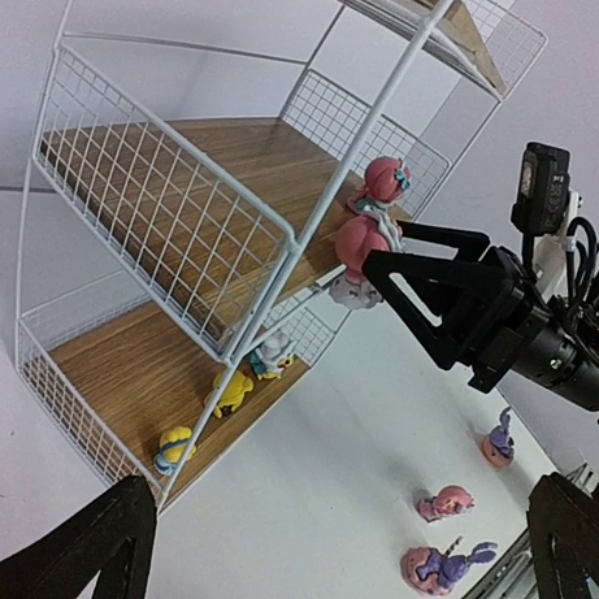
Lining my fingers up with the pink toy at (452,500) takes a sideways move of 12.5 centimeters to the right.
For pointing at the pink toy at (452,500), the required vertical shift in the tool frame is down.
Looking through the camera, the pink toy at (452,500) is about 45.6 centimeters away.
